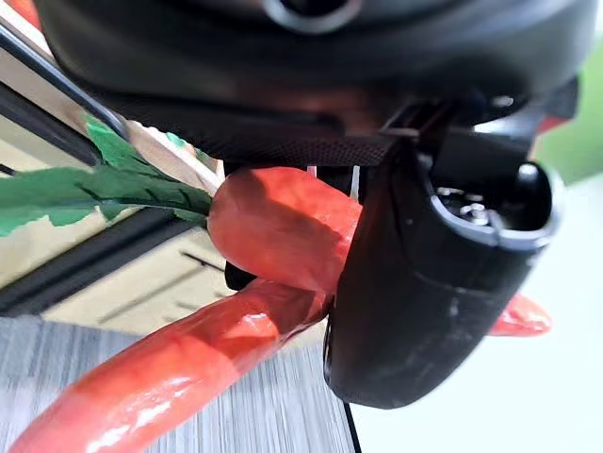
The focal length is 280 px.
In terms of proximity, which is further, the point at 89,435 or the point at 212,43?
the point at 89,435

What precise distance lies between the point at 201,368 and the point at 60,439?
0.112 feet

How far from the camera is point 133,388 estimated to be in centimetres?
7.9

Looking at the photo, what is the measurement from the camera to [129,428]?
0.243 feet

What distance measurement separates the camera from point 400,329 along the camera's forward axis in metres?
0.058

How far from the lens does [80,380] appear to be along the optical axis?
8.0cm

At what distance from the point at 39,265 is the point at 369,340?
662 mm

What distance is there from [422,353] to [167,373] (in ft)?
0.233

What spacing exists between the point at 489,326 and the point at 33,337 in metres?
0.904

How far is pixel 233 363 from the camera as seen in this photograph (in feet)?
0.298

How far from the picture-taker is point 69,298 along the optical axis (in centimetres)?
57.2

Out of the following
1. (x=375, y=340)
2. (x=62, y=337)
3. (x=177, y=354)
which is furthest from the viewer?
(x=62, y=337)

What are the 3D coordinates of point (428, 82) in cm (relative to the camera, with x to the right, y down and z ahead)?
(1.7, -2.4, 4.4)

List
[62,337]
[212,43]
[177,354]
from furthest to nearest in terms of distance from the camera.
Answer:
[62,337], [177,354], [212,43]

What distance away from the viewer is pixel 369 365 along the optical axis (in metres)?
0.068

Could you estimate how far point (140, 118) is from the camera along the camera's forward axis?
60 millimetres

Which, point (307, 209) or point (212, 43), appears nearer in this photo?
point (212, 43)

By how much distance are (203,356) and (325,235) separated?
5.3cm

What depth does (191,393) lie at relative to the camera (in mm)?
84

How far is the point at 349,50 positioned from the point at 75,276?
0.668 meters

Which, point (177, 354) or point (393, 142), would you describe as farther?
point (177, 354)

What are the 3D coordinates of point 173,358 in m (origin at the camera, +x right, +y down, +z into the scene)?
(-0.043, 0.036, 0.086)

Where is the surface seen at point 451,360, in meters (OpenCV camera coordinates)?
(0.029, 0.026, 0.061)
